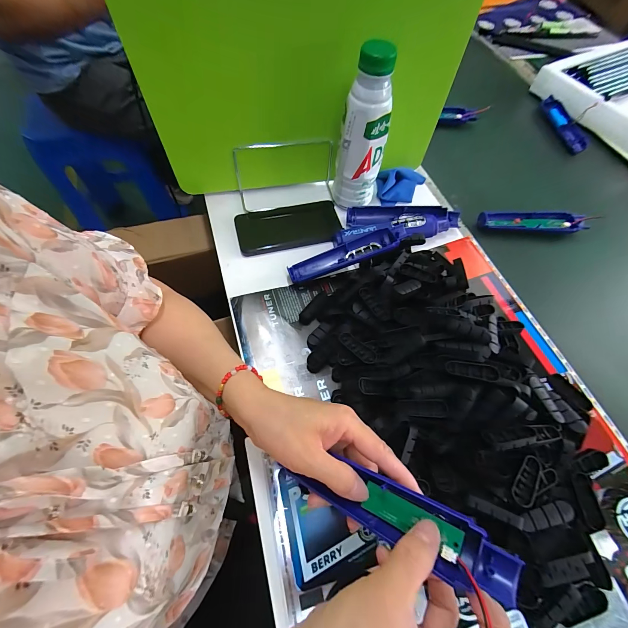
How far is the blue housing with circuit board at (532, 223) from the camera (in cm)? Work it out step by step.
Endpoints: (476, 220), (586, 223)
Physical size ≈ 18.0 cm
Size in the image = √((586 - 476)² + (223 - 220)²) = 110 px
Focal length ≈ 300 px
Distance = focal length · physical size / size in the image = 300 · 18.0 / 110 = 49.1 cm
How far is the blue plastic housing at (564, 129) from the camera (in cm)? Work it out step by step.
Endpoints: (545, 99), (583, 151)
Physical size ≈ 14.2 cm
Size in the image = √((583 - 545)² + (151 - 99)²) = 64 px
Distance = focal length · physical size / size in the image = 300 · 14.2 / 64 = 66.6 cm
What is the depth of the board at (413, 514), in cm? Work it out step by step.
Endpoints: (368, 497), (461, 548)
Physical size ≈ 7.6 cm
Size in the image = √((461 - 368)² + (548 - 497)²) = 106 px
Distance = focal length · physical size / size in the image = 300 · 7.6 / 106 = 21.5 cm
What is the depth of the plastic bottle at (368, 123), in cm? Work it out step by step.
Endpoints: (381, 39), (351, 207)
Physical size ≈ 23.0 cm
Size in the image = √((381 - 351)² + (207 - 39)²) = 171 px
Distance = focal length · physical size / size in the image = 300 · 23.0 / 171 = 40.4 cm
